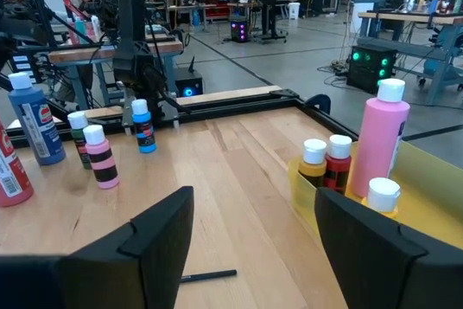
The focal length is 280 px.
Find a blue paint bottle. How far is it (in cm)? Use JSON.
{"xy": [28, 99], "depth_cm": 46.2}
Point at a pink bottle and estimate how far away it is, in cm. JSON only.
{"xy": [386, 110], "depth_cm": 33.2}
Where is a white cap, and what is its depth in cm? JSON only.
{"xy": [392, 85], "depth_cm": 33.1}
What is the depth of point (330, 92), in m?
3.365
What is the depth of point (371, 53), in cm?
325.7
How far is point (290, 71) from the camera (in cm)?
421.3
